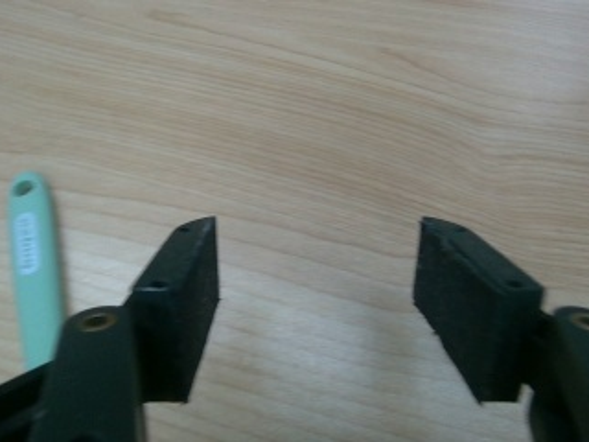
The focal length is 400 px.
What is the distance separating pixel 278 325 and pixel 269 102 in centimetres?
9.3

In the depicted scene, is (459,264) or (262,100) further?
(262,100)

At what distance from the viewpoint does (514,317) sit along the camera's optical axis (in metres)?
0.070

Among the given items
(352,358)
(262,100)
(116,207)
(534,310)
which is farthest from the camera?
(262,100)

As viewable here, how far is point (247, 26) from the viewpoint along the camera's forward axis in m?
0.190

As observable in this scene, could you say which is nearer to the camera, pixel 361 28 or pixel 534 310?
pixel 534 310

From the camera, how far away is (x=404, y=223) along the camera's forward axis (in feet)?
0.465

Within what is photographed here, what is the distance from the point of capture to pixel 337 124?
6.40 inches

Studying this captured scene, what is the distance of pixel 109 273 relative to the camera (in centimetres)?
13.5

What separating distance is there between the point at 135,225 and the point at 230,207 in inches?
1.38

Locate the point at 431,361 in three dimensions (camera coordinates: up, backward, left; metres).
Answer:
(-0.042, -0.121, -0.041)

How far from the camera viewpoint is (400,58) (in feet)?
0.588

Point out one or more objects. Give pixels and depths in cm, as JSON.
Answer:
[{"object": "green handle", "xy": [34, 267], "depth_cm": 13.1}]

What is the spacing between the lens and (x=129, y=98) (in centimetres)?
17.1

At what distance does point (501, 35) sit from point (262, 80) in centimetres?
11.2

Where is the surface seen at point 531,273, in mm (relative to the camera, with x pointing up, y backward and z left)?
(-17, -134, -78)

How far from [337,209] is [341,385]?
0.195ft

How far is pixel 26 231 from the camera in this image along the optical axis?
137 mm
